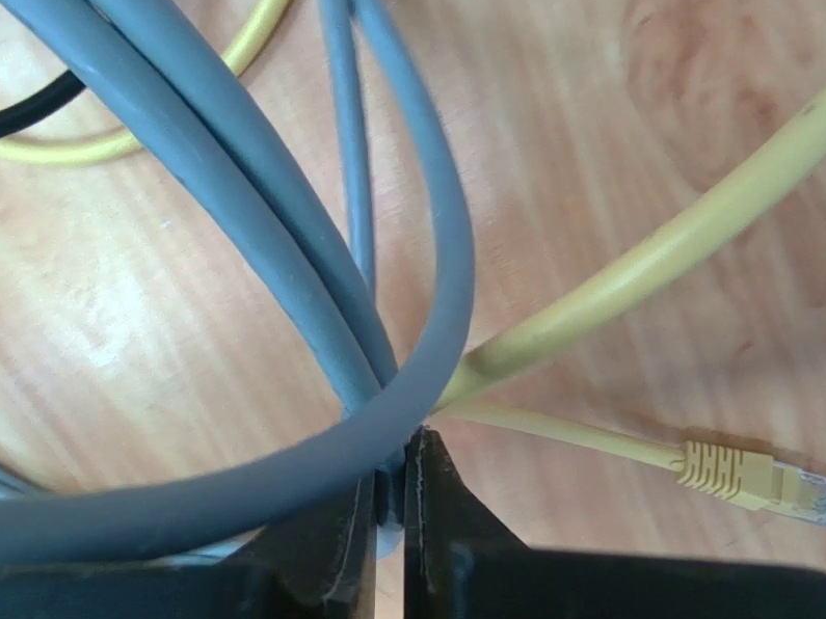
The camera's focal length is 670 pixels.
Tell me the gap between the fingertips and the yellow plug located at [726, 473]. Measure in cm. Leave out the unit.
Answer:
10.0
